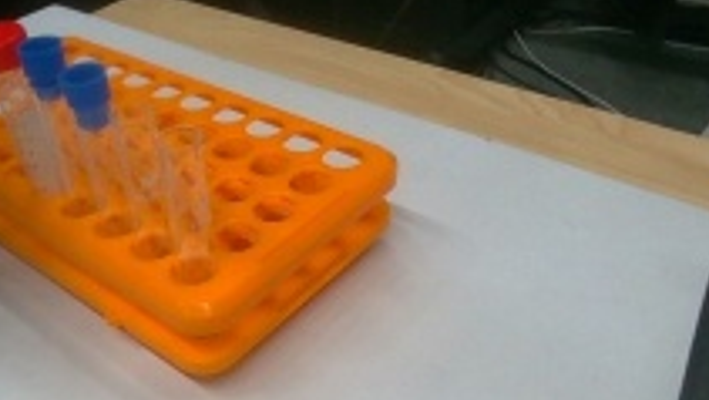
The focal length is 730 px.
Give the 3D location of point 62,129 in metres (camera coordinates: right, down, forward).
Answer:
(-0.114, -0.028, 0.273)

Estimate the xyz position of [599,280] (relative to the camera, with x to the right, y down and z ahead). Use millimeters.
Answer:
(102, 35, 325)

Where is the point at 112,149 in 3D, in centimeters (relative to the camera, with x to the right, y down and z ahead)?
(-8.7, -1.8, 25.5)

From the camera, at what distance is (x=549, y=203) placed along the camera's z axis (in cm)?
36.9

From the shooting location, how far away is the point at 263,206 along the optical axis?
0.291 m

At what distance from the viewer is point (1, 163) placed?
0.323 m

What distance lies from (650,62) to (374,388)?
1.762 m

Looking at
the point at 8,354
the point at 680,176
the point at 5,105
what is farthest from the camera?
the point at 680,176

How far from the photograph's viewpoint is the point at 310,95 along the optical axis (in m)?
0.462

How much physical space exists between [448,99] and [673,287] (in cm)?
21.4

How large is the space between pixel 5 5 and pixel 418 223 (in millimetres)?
1125

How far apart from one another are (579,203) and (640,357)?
0.098 metres

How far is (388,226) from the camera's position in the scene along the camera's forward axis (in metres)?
0.334

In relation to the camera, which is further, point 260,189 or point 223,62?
point 223,62

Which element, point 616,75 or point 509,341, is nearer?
point 509,341

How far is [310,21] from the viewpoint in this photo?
168.6 cm

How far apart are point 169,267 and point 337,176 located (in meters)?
0.081

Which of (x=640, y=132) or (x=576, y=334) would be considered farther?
(x=640, y=132)

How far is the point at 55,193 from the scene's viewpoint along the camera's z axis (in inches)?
11.56

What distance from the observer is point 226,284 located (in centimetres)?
25.2

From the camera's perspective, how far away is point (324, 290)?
1.047 ft

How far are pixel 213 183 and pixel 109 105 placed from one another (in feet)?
0.218

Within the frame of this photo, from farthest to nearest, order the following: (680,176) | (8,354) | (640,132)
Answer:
(640,132) > (680,176) > (8,354)
